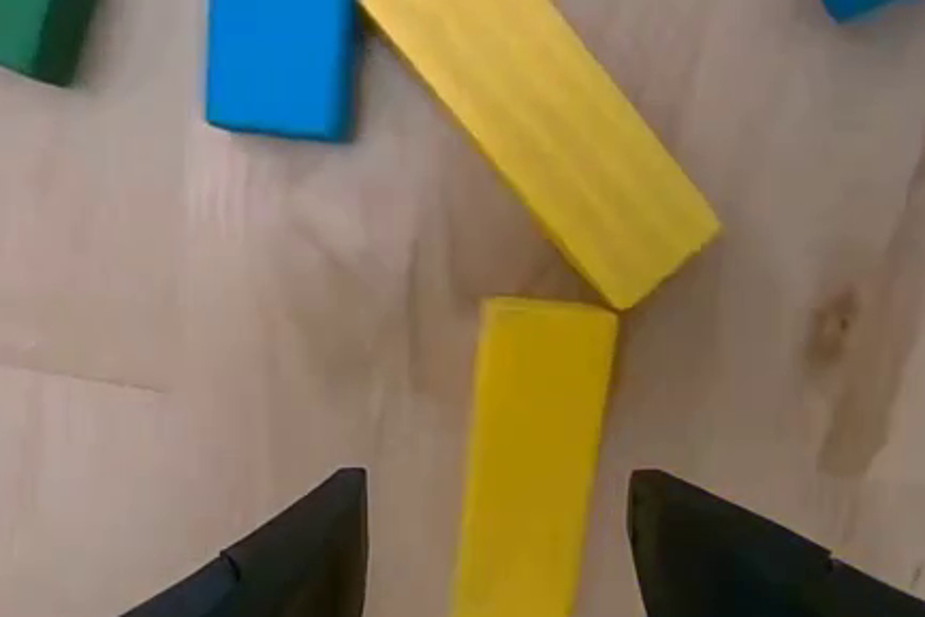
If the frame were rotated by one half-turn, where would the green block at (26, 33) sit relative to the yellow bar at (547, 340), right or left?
Right

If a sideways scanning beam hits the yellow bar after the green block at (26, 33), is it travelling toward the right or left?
Right

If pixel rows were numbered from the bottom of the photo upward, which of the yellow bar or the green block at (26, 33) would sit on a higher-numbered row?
The green block

